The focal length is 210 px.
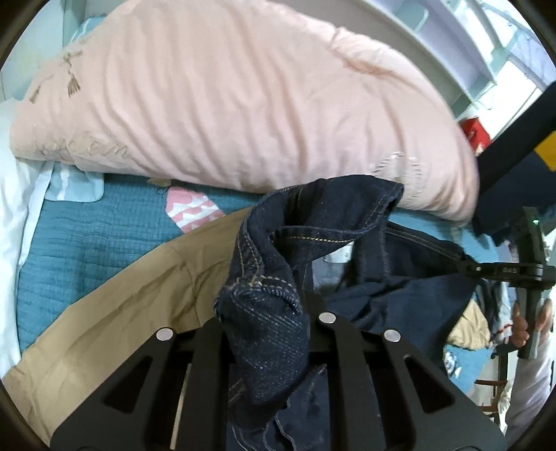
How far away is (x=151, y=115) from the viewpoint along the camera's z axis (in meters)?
0.155

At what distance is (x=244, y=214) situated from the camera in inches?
10.50

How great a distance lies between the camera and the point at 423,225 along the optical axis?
1.475 ft

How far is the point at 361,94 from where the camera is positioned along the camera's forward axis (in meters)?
0.226

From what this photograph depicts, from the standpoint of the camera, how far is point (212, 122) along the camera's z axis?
18.0 centimetres

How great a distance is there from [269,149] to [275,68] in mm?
91

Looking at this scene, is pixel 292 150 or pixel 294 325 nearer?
pixel 294 325

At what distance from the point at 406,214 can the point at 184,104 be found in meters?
0.476

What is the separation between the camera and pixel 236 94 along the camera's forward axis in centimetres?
17.4

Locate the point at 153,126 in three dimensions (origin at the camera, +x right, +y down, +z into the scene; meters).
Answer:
(-0.119, -0.095, 0.162)

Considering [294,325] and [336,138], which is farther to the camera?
[336,138]

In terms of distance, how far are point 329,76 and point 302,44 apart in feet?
0.182

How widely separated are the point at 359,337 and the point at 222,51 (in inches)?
9.74

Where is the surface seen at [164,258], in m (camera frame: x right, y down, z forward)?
(-0.121, 0.034, 0.203)

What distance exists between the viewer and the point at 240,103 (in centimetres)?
17.9

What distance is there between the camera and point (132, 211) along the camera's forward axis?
22.9 cm

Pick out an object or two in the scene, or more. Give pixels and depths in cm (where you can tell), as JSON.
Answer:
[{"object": "dark denim jacket", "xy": [348, 208]}, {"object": "tan garment", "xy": [121, 305], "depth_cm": 16.3}, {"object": "big pink duvet", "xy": [243, 104], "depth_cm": 18.0}]

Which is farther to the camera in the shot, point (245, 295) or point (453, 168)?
point (453, 168)
